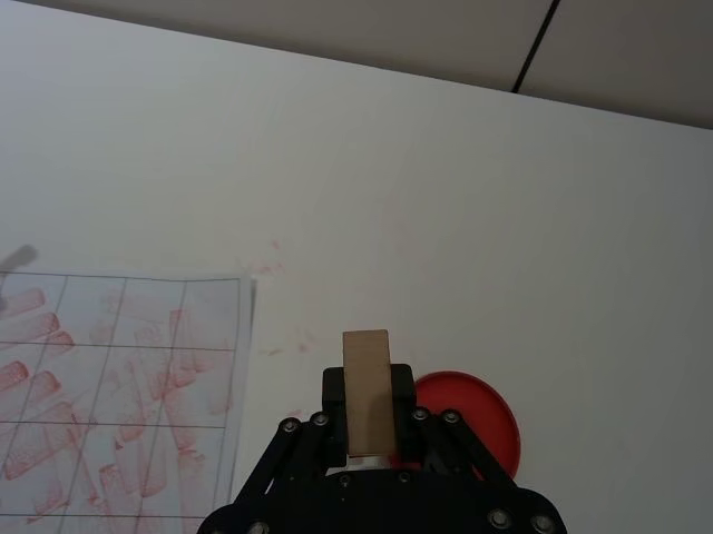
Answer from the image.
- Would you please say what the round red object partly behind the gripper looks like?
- It looks like a shallow red dish or lid, possibly an ink pad.
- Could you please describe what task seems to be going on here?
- The gripper seems to be using a wooden block to stamp red marks onto a sheet of paper.
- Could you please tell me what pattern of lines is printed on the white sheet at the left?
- A grid of dark lines
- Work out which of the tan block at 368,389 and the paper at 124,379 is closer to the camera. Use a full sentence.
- Looking at the tan block at 368,389 and the paper at 124,379, the camera sits closer to the tan block.
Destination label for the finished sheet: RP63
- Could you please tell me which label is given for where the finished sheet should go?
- The finished sheet should go to RP63.
